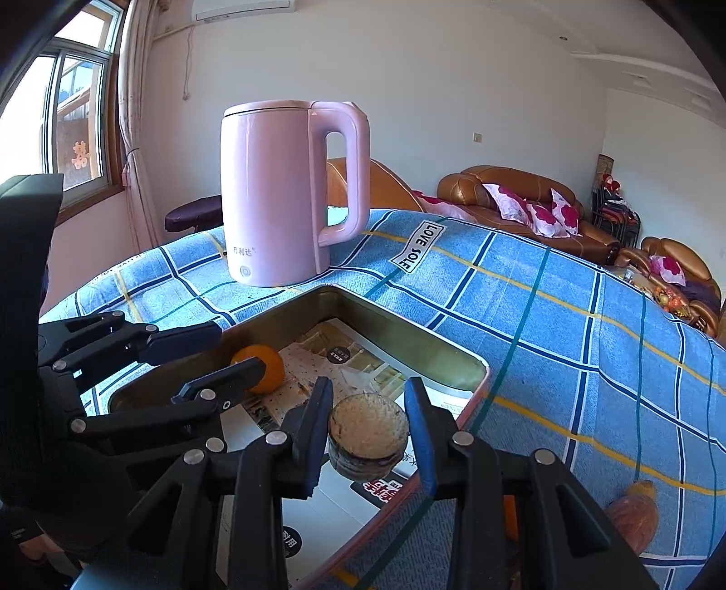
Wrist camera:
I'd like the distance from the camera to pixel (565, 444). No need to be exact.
approximately 15 centimetres
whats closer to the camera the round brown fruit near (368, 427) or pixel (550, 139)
the round brown fruit near (368, 427)
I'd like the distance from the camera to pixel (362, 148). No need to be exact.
approximately 25 centimetres
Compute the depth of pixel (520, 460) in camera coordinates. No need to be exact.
approximately 7 centimetres
